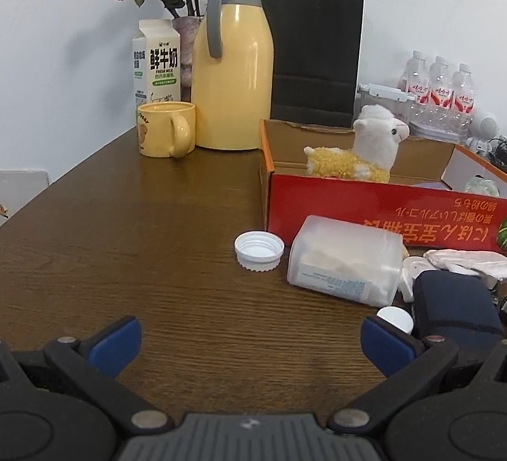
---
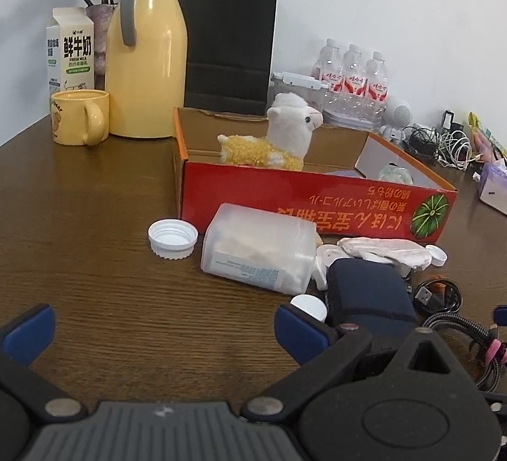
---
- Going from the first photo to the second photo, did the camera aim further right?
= yes
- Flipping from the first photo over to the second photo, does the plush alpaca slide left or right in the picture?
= left
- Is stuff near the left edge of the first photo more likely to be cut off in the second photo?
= yes
